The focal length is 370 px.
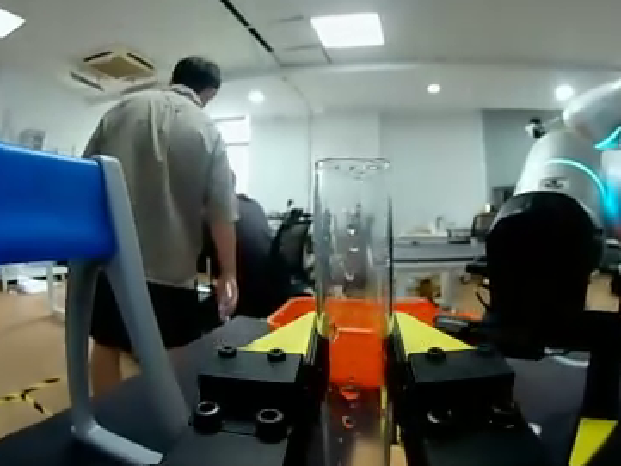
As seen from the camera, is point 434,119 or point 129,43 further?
point 434,119

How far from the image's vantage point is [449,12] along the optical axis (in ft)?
8.249

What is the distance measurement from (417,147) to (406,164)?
0.301m

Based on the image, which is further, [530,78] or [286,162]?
[286,162]

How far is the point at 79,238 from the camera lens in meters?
0.203

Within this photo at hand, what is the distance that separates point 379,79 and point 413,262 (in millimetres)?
3031

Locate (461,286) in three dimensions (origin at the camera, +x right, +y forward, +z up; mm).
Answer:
(1617, 3712, -618)

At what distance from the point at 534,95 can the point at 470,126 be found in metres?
1.112

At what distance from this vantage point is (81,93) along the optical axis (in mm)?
4197

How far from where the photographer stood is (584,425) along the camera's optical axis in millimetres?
125

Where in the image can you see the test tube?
[353,233]

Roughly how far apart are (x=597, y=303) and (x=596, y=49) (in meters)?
2.701

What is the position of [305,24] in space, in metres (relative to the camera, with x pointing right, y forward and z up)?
(-0.085, 2.888, 1.843)

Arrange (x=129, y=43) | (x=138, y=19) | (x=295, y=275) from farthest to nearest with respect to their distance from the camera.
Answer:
(x=129, y=43) → (x=138, y=19) → (x=295, y=275)

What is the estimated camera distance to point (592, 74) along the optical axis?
3049 millimetres

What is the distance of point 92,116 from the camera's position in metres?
4.514

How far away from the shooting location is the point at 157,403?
24.0cm

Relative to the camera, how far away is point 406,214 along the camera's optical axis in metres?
5.096
